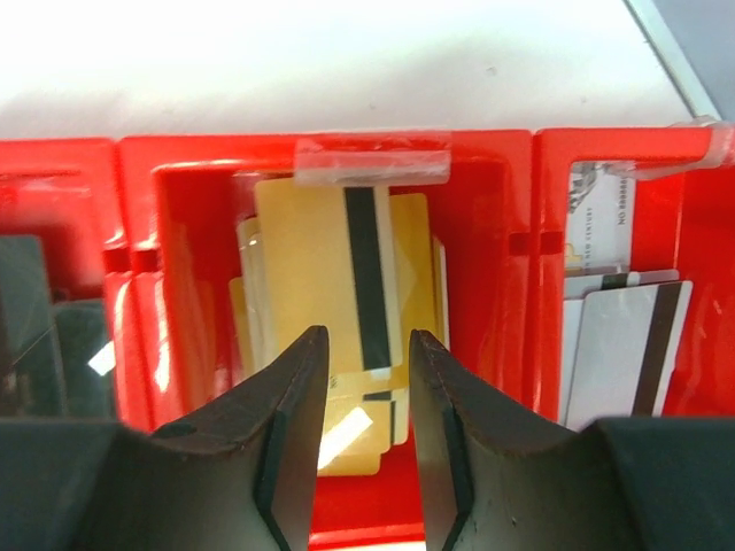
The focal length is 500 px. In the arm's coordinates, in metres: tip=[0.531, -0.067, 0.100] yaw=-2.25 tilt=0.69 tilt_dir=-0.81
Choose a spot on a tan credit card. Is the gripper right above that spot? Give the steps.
Tan credit card: at (331, 278)
Where the gripper would land: (352, 290)
Offset right in the image ≈ -0.009 m
Offset up in the image ≈ 0.006 m
Image right, in the arm's axes = (cos(yaw), sin(yaw)) = (cos(-2.25), sin(-2.25)) = (-0.628, -0.778)
Image up, in the arm's axes = (-sin(yaw), cos(yaw)) = (0.778, -0.628)
Move = offset right · image right + offset up · image up = -0.009 · (-0.628, -0.778) + 0.006 · (0.778, -0.628) = (0.010, 0.003) m
Target = tip + move = (0.531, -0.067) + (0.010, 0.003) = (0.541, -0.064) m
Length of the move = √(0.010² + 0.003²) = 0.010 m
Lined up (within 0.02 m)? 0.010 < 0.02, so yes
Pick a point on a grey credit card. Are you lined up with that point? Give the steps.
Grey credit card: at (632, 324)
Where the gripper would land: (352, 290)
Offset right in the image ≈ 0.130 m
Offset up in the image ≈ -0.020 m
Image right, in the arm's axes = (cos(yaw), sin(yaw)) = (cos(-2.25), sin(-2.25)) = (-0.628, -0.778)
Image up, in the arm's axes = (-sin(yaw), cos(yaw)) = (0.778, -0.628)
Move = offset right · image right + offset up · image up = 0.130 · (-0.628, -0.778) + (-0.020) · (0.778, -0.628) = (-0.097, -0.089) m
Target = tip + move = (0.531, -0.067) + (-0.097, -0.089) = (0.434, -0.156) m
Length of the move = √((-0.097)² + (-0.089)²) = 0.132 m
Lined up (within 0.02 m)? 0.132 ≥ 0.02, so no
